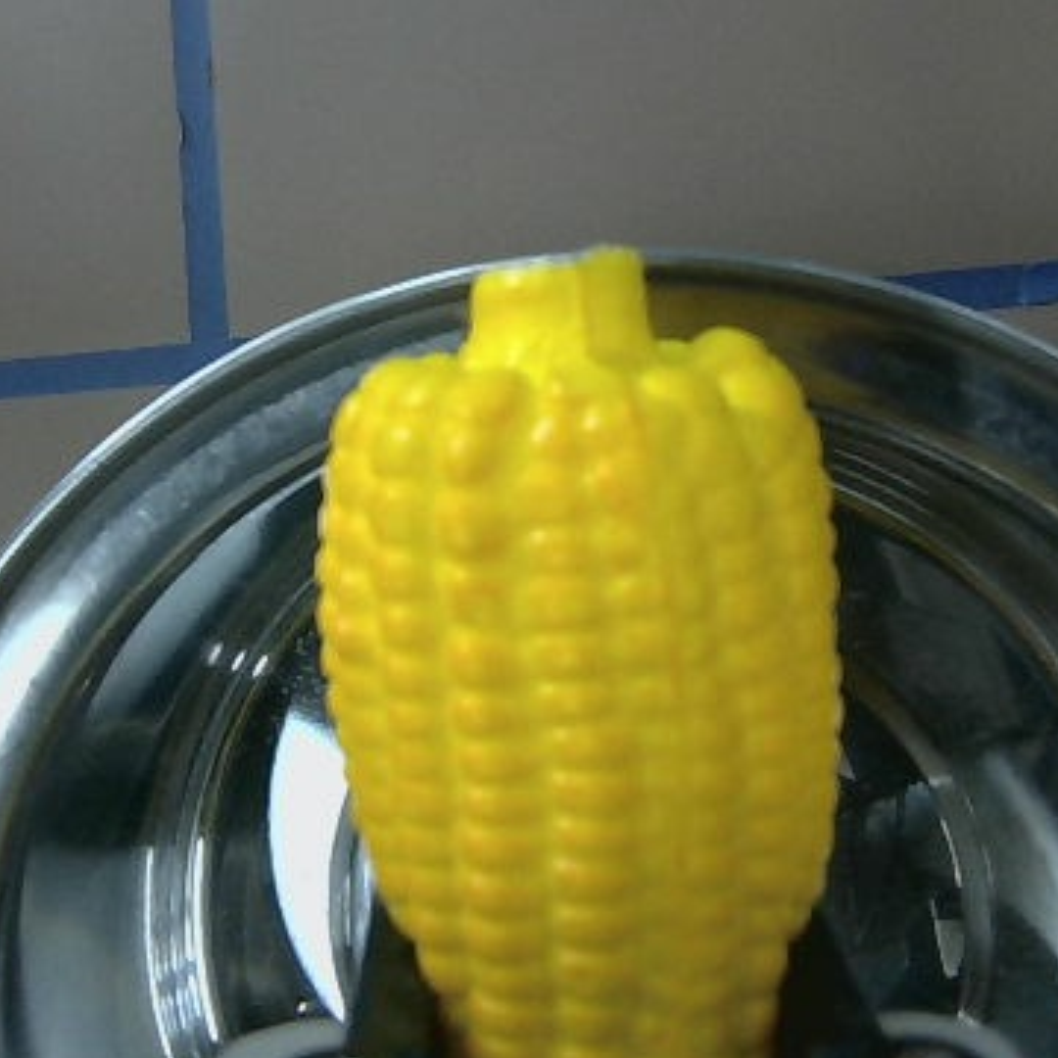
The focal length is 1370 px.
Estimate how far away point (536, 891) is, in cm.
13.0
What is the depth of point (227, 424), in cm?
21.2
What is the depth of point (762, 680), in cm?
13.2
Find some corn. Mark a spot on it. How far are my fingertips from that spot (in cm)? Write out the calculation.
Where the fingertips would meet: pixel (589, 960), depth: about 16.0 cm
Corn: pixel (577, 539), depth: about 12.5 cm
Forward = object depth - fingertip depth = 12.5 - 16.0 = -3.5 cm
Right of the fingertips: about -0.4 cm
Down from the fingertips: about -5.1 cm
Straight-line distance = sqrt(forward^2 + right^2 + down^2) = sqrt((-3.5)^2 + (-0.4)^2 + (-5.1)^2) = 6.2 cm
